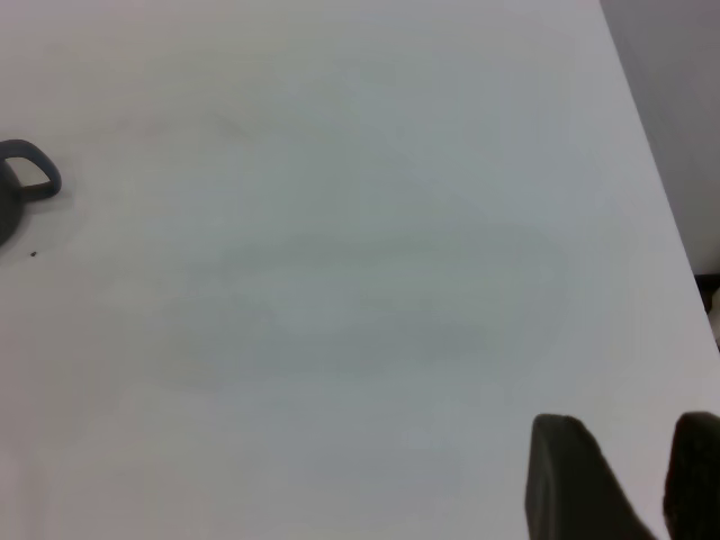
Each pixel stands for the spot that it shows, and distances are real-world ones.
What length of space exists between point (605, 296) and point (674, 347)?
0.206ft

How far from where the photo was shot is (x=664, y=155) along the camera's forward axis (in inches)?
44.00

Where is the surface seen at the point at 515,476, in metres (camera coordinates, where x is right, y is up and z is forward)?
(0.112, -0.139, 0.476)

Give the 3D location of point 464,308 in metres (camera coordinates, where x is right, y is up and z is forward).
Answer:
(0.087, -0.026, 0.542)

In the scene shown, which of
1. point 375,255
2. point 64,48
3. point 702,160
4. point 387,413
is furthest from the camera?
point 702,160

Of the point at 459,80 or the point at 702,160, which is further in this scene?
the point at 702,160

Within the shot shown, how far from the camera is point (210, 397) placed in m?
0.49

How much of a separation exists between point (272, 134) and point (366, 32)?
0.17 m

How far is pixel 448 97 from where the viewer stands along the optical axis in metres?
0.66

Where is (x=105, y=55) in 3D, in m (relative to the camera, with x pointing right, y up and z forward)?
(-0.240, 0.213, 0.668)

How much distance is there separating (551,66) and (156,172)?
1.307ft

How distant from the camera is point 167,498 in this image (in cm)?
45.7

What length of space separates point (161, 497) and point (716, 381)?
411mm

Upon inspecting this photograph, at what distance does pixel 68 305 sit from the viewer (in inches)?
20.78

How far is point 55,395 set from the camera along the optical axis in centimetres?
49.1

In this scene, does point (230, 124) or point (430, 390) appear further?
point (230, 124)

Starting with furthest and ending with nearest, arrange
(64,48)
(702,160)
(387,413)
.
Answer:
1. (702,160)
2. (64,48)
3. (387,413)

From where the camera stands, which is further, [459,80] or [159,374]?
[459,80]

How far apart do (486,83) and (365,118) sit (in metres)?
0.13

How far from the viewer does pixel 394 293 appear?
0.55m

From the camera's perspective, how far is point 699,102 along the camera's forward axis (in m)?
1.03

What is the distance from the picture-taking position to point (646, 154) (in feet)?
2.09

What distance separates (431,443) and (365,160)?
0.862 feet
